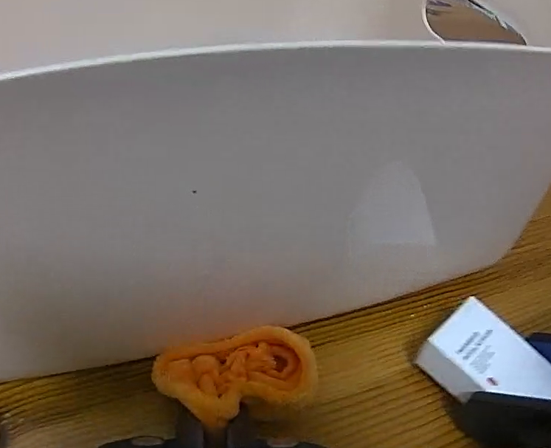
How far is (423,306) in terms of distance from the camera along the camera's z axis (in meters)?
0.217

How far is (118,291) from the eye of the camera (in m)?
0.137

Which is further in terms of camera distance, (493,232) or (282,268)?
(493,232)

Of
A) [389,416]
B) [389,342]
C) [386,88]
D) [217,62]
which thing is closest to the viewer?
[217,62]

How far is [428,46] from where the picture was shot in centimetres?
11.2

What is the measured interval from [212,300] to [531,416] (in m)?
0.103

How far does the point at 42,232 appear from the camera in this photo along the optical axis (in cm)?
11.2

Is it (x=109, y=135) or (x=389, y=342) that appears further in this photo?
(x=389, y=342)

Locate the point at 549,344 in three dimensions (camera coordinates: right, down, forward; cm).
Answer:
(10.2, 4.1, 18.1)

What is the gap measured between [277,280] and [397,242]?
4.1 cm

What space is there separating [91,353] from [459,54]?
13.1 cm

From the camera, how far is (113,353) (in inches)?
6.35

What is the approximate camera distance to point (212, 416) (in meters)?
0.147

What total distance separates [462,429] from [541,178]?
0.093 m

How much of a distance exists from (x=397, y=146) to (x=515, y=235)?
10.6cm

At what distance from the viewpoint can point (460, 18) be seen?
0.492 m

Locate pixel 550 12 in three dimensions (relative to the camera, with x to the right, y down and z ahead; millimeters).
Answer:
(119, -93, 204)

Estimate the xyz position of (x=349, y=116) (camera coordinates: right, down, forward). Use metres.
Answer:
(0.016, -0.024, 0.119)

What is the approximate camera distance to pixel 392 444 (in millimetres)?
171

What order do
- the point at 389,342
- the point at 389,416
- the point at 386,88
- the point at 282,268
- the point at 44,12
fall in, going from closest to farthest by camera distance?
1. the point at 386,88
2. the point at 282,268
3. the point at 389,416
4. the point at 389,342
5. the point at 44,12

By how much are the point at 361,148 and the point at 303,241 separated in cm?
3.3

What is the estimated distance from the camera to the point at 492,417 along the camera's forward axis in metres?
0.160

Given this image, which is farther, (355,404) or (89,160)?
(355,404)
